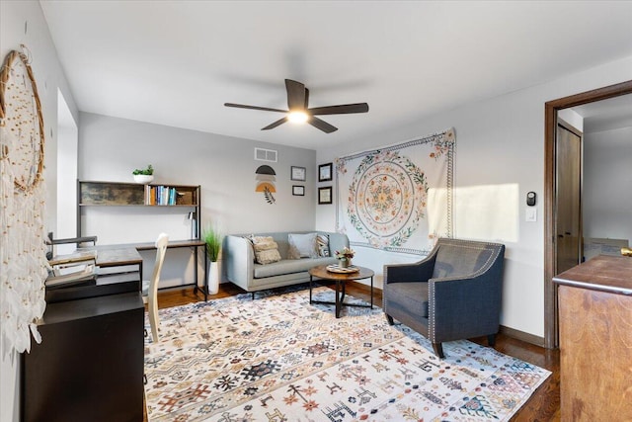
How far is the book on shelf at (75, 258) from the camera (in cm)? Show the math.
Opposite edges: (47, 261), (96, 257)
Physical span ~ 36.2 cm
Apparent span = sqrt((96 - 47)**2 + (261 - 257)**2) = 49 px
Focal length ~ 280 px
Distance from the camera = focal length * physical span / apparent span = 280 * 36.2 / 49 = 206.9 cm
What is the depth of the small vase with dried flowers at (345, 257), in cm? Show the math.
Opposite edges: (345, 247), (345, 267)
Physical span ~ 24.1 cm
Apparent span = 267 - 247 = 20 px
Distance from the camera = focal length * physical span / apparent span = 280 * 24.1 / 20 = 337.4 cm
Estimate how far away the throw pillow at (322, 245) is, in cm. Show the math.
Opposite edges: (321, 234), (323, 257)
Physical span ~ 36.4 cm
Apparent span = sqrt((323 - 321)**2 + (257 - 234)**2) = 23 px
Distance from the camera = focal length * physical span / apparent span = 280 * 36.4 / 23 = 443.1 cm
